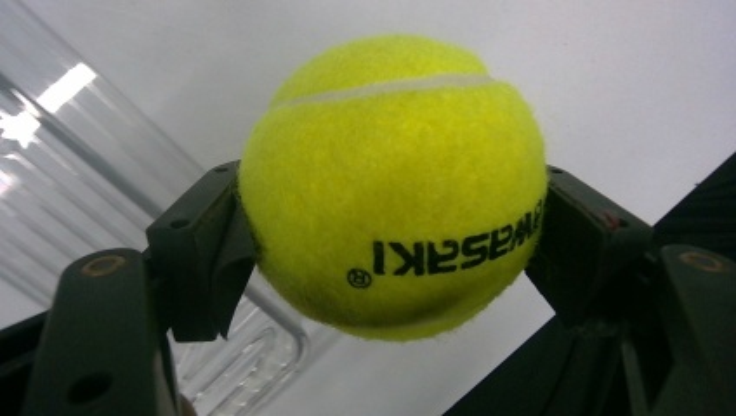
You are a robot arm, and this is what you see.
* **the held ball near [394, 186] camera depth:** 54 millimetres.
* **depth to the surface at [434, 33]:** 175 millimetres.
* **camera-to-surface at [250, 340] distance:** 187 millimetres.
* **real distance the surface at [146, 82] to the held ball near [394, 186]:** 150 millimetres.
